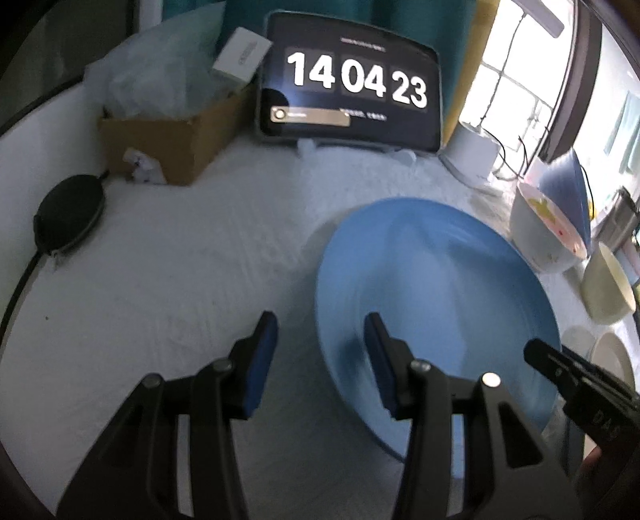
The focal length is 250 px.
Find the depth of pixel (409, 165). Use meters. About 0.276 meters.
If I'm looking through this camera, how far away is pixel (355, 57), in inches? About 8.7 inches.
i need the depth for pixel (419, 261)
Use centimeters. About 16.8 centimeters.
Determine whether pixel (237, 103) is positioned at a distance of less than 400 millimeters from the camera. Yes.
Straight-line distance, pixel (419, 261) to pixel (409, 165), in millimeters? About 165 millimeters.
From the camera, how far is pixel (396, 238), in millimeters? About 171 millimeters.
